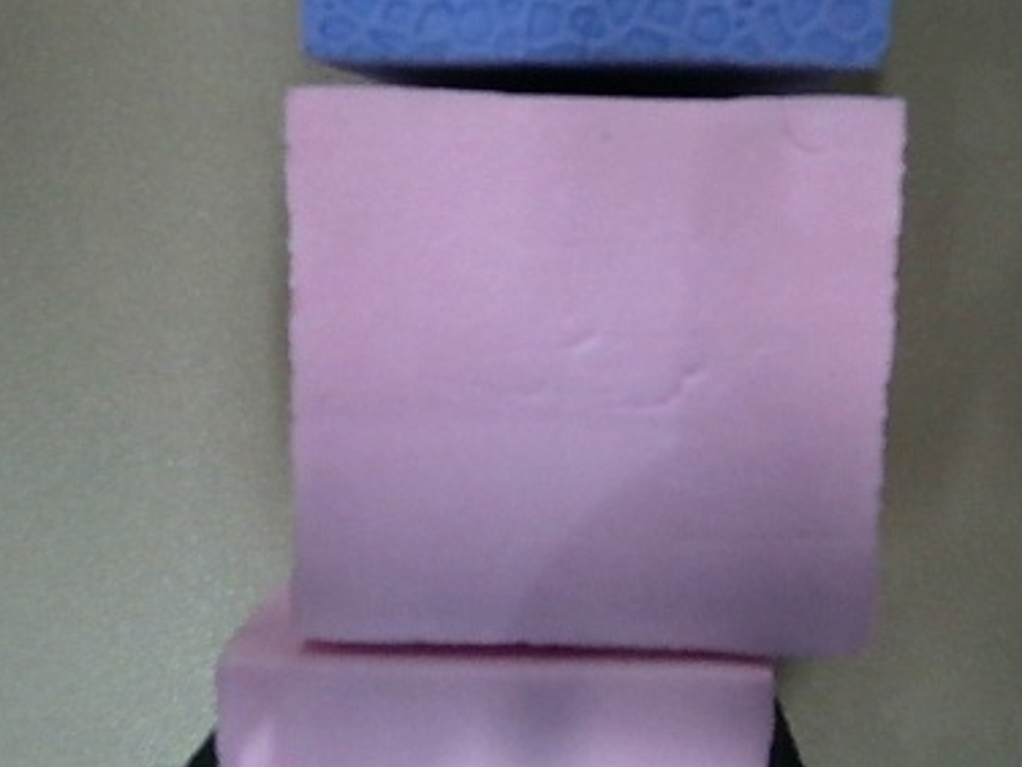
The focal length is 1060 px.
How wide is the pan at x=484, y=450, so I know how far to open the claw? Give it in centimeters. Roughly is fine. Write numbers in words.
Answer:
Pan not visible
Point to a purple block.
Answer:
x=593, y=368
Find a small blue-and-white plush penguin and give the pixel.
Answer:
Not in the image
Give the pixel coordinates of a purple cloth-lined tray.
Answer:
Purple cloth-lined tray not found
